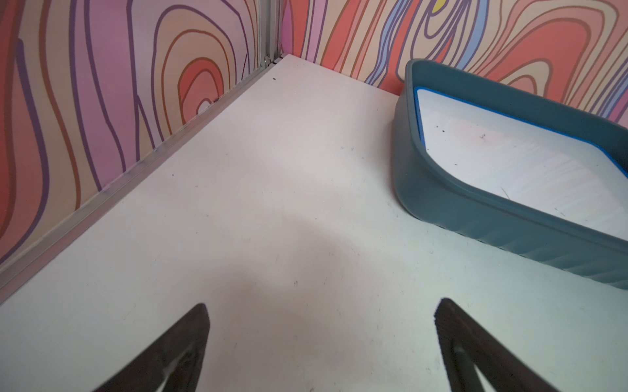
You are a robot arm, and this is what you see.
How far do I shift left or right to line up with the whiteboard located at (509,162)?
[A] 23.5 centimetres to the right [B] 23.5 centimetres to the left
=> [A] 23.5 centimetres to the right
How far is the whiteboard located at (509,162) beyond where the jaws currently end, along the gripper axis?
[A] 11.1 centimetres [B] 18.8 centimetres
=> [B] 18.8 centimetres
